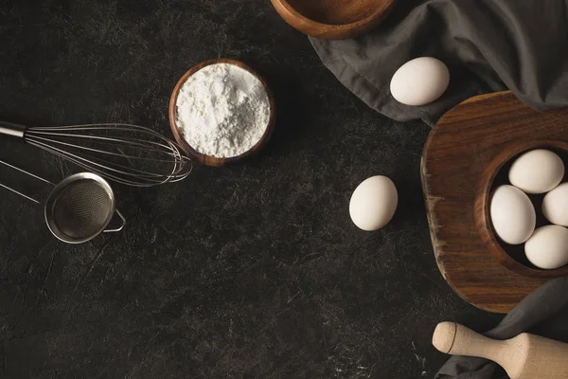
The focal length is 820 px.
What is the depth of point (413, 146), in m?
0.84
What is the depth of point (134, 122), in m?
0.85
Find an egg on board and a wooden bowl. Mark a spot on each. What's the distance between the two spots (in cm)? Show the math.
Egg on board: at (512, 214), depth ≈ 73.8 cm
Wooden bowl: at (213, 158), depth ≈ 80.5 cm
Offset across the image ≈ 27.9 cm
Depth offset = 80.5 − 73.8 = 6.7 cm
Distance = √(offset across the image² + depth offset²) = √(27.9² + 6.7²) = 28.7 cm
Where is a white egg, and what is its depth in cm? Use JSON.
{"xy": [419, 81], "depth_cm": 78.6}
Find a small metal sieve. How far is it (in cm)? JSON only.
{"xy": [80, 208], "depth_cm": 82.5}
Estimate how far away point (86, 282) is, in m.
0.83
